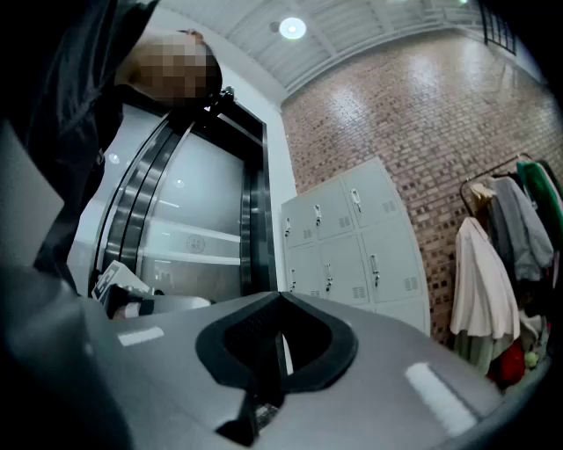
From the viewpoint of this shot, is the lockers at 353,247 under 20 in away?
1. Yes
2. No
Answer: 2. No
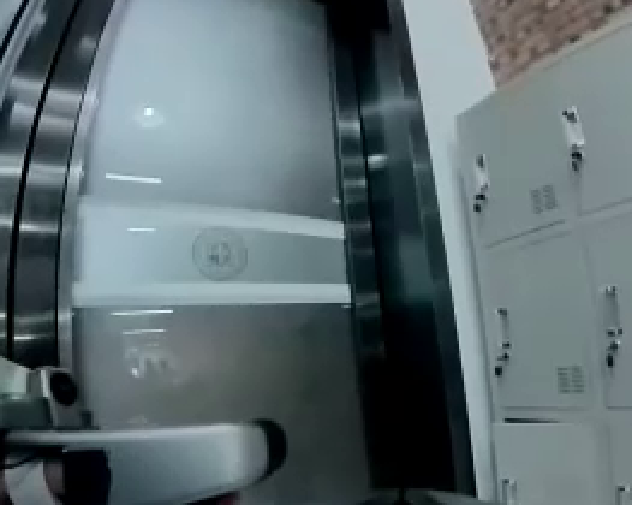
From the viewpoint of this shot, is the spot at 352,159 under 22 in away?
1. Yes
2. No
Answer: 2. No
